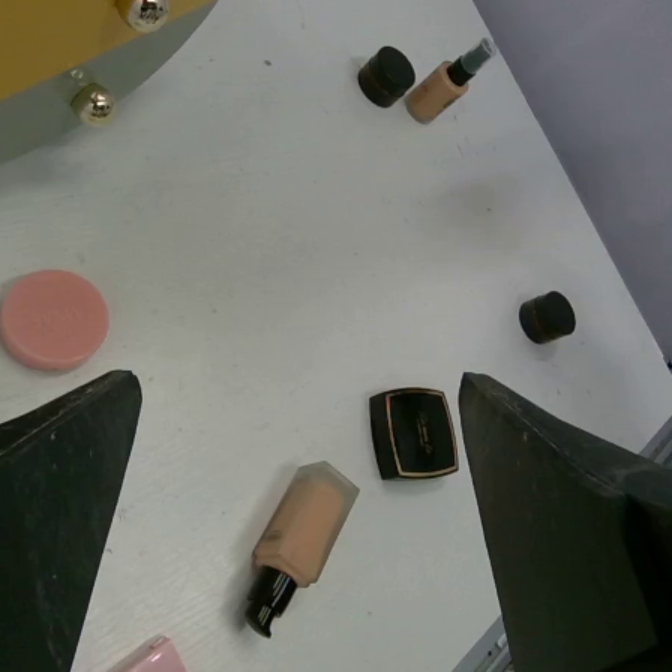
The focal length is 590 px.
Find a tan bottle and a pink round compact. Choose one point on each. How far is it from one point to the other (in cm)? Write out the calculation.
Tan bottle: at (293, 549), depth: about 33.4 cm
Pink round compact: at (53, 317), depth: about 31.8 cm
Difference in the image plane: about 18.5 cm
Depth difference = 33.4 - 31.8 = 1.6 cm
Total distance = sqrt(difference in the image plane^2 + depth difference^2) = sqrt(18.5^2 + 1.6^2) = 18.6 cm
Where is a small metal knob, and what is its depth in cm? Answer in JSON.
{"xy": [143, 2], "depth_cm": 25.8}
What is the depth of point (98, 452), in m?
0.13
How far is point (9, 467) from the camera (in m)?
0.09
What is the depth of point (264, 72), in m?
0.49
